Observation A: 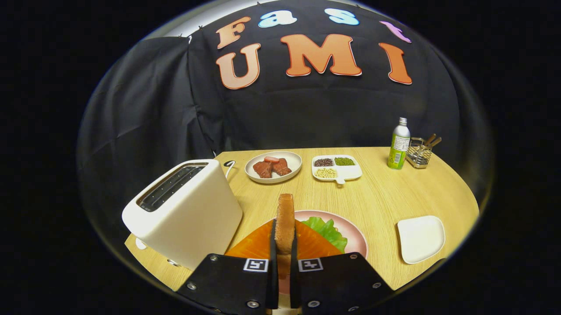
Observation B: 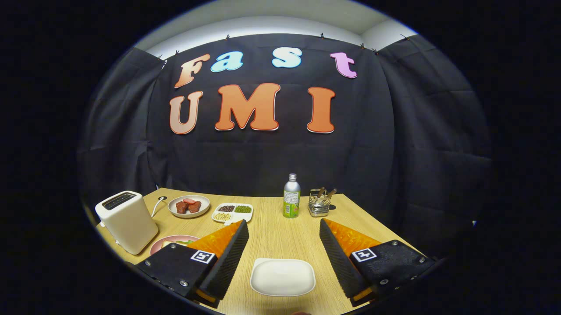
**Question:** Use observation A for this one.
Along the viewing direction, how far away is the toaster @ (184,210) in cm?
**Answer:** about 14.5 cm

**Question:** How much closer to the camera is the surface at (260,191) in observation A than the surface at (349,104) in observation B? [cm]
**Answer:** 32.3 cm

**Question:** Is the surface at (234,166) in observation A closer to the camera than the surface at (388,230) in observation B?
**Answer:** no

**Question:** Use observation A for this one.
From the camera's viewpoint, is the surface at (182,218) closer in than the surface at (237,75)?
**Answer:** yes

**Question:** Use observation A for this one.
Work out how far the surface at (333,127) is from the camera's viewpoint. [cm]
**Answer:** about 69.5 cm

